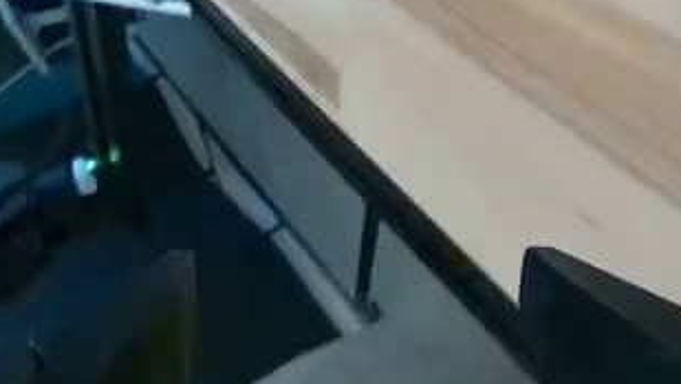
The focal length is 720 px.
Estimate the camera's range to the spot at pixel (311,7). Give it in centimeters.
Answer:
25.9 cm.
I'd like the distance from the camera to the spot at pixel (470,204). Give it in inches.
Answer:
8.7 in.
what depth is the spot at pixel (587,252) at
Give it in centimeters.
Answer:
18.6 cm.
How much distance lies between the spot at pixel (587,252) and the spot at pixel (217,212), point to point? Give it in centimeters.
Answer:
268.8 cm.
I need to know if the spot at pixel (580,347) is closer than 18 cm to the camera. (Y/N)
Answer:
Y.
